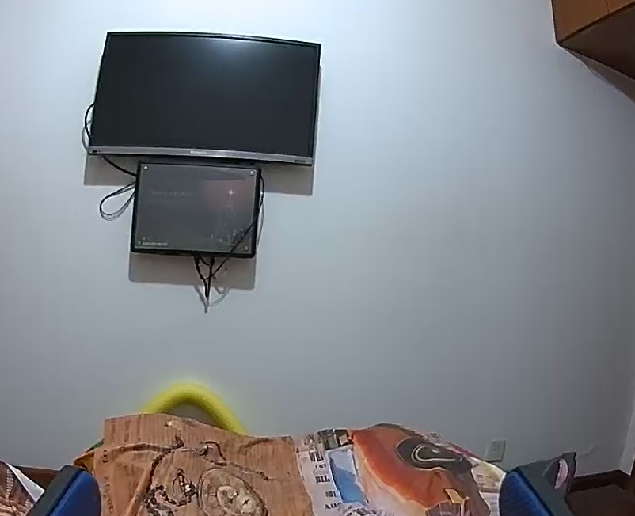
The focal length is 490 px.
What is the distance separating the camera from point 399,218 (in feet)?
5.578

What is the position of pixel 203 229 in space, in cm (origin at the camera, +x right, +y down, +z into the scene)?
(-35.3, -9.5, 148.7)

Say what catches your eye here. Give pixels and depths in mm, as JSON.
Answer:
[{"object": "smaller screen", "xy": [195, 208], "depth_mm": 1482}, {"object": "wall TV", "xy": [206, 96], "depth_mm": 1493}]

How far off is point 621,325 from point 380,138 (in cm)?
139.9

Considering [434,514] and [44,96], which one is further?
[44,96]

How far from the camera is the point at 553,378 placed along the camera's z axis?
1.852 m

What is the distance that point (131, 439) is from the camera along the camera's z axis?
0.768 meters

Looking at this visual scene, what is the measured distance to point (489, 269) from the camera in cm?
177.7

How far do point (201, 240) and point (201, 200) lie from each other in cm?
12.7

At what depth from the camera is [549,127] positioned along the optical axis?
1.846 metres

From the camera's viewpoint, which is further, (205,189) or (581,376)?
(581,376)

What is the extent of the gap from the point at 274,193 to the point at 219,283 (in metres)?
0.348

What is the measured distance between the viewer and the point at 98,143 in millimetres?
1422

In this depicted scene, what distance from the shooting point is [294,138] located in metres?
1.556

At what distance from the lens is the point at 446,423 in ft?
5.730

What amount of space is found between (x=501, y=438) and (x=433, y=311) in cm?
64.2

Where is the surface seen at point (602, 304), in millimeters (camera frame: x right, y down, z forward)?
(1273, 162, 1905)
